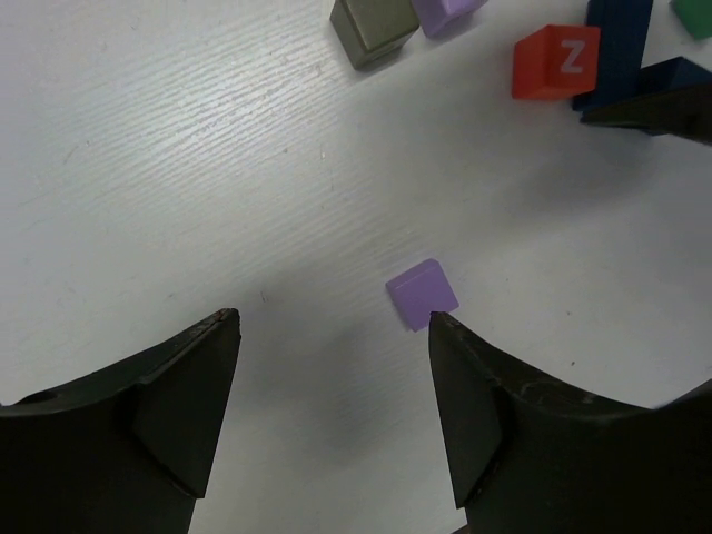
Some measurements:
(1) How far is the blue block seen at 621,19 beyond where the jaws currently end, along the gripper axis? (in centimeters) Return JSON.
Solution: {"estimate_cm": 16.7}
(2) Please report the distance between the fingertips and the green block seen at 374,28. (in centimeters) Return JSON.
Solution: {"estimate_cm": 13.5}
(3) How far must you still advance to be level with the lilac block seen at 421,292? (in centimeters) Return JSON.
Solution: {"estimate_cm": 6.2}
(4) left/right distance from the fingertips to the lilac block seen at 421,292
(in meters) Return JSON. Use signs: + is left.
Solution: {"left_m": -0.045}
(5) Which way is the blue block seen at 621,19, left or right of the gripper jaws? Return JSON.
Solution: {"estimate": "right"}
